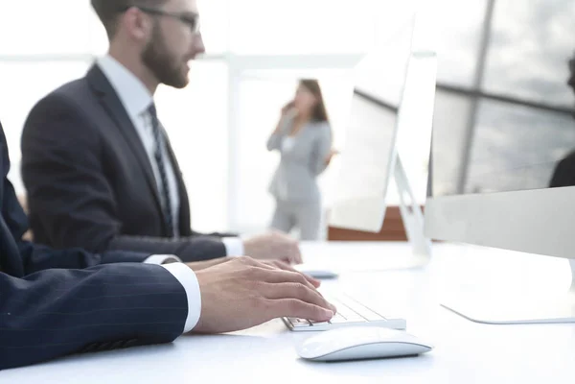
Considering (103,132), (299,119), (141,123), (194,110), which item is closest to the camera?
(103,132)

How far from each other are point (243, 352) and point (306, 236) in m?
3.51

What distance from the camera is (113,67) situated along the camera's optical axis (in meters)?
1.68

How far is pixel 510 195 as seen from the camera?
698mm

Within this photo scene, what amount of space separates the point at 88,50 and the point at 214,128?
1405mm

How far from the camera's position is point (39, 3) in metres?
5.39

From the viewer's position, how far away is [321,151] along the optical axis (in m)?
3.97

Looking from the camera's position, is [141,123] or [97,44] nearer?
[141,123]

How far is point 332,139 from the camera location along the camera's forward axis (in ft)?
13.3

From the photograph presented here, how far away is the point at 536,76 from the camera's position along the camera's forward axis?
0.65m

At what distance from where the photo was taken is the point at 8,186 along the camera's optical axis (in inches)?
38.7

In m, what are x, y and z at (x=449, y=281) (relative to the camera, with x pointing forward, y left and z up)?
(1.05, -0.29, -0.16)

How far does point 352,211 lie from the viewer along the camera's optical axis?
1.46 metres

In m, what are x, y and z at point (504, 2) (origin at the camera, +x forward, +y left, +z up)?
(0.73, -0.27, 0.24)

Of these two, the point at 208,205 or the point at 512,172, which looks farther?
the point at 208,205

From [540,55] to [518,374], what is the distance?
356 mm

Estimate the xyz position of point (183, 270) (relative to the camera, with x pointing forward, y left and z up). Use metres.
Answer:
(0.62, 0.11, -0.08)

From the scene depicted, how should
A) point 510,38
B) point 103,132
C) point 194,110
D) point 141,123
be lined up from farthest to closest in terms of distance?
point 194,110 → point 141,123 → point 103,132 → point 510,38

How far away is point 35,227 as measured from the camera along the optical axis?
4.64 ft

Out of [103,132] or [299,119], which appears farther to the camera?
[299,119]

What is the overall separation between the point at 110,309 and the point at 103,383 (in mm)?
99

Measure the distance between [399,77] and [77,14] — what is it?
5033 millimetres

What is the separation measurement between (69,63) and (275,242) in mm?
4789
